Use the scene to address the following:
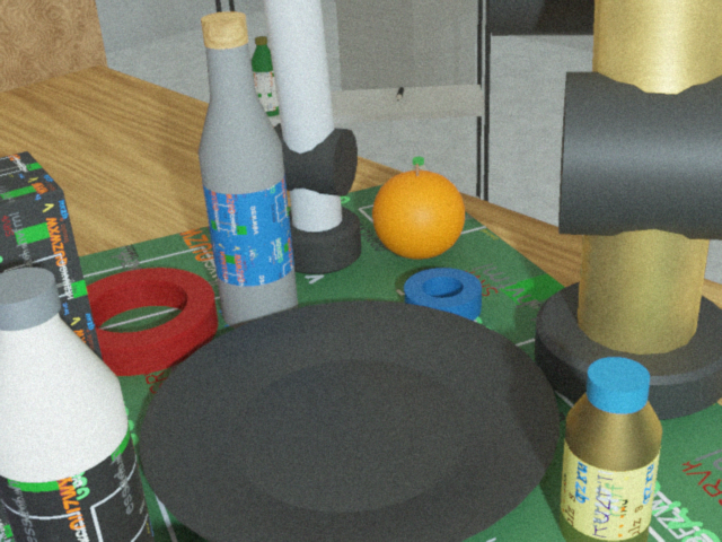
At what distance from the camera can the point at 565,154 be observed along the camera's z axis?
53.1cm

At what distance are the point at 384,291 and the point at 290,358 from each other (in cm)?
12.1

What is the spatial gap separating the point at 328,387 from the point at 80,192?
0.448 metres

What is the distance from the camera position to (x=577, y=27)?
2.371 feet

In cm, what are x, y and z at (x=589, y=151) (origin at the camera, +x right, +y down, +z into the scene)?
(13.0, -6.8, 52.8)

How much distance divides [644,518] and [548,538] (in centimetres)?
5.4

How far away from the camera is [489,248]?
803 mm

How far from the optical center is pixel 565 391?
609 mm

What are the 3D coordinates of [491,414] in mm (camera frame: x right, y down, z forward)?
(83, 92, 593)

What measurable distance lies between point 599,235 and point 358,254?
10.55 inches

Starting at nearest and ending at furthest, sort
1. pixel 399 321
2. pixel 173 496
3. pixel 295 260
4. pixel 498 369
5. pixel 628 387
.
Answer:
pixel 628 387 < pixel 173 496 < pixel 498 369 < pixel 399 321 < pixel 295 260

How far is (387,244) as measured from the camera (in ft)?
2.541

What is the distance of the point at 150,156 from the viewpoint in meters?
1.033

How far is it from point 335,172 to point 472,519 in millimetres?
326

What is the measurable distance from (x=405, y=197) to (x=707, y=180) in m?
0.282

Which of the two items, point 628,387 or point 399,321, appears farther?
point 399,321

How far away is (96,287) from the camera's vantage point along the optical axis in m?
0.733

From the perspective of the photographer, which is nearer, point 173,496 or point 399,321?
point 173,496

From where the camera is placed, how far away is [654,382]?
57.4 centimetres

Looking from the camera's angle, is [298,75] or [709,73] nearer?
[709,73]

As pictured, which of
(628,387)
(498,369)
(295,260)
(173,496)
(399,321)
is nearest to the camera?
(628,387)

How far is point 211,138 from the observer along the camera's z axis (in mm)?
644

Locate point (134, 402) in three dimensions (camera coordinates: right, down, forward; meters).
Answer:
(-0.156, 0.090, 0.639)
